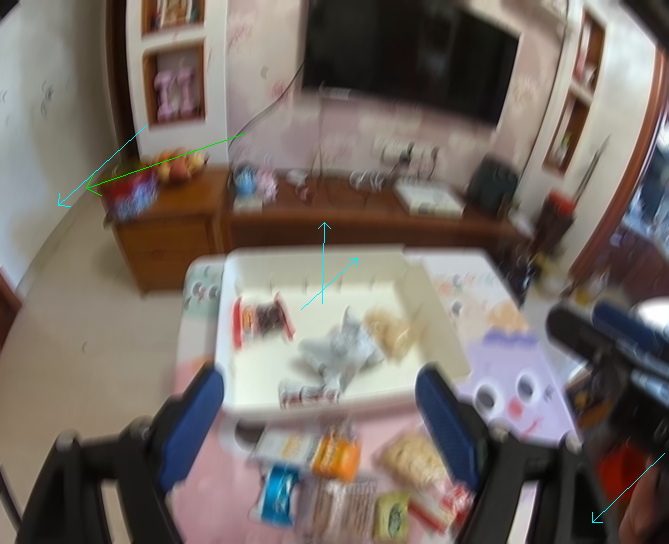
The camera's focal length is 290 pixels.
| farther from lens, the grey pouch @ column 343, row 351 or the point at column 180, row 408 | the grey pouch @ column 343, row 351 |
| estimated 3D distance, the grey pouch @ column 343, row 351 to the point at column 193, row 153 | 113.8 centimetres |
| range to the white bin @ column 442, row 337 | 40.0 centimetres |
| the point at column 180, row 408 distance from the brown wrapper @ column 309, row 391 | 30.1 centimetres |
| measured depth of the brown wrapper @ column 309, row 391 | 35.6 centimetres |
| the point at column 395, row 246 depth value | 141.2 centimetres |
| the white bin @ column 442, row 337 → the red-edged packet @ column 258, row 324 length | 27.4 centimetres |
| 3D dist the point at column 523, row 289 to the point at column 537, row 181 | 81.6 centimetres |
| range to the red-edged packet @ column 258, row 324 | 42.0 centimetres |
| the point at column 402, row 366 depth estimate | 41.8 centimetres |
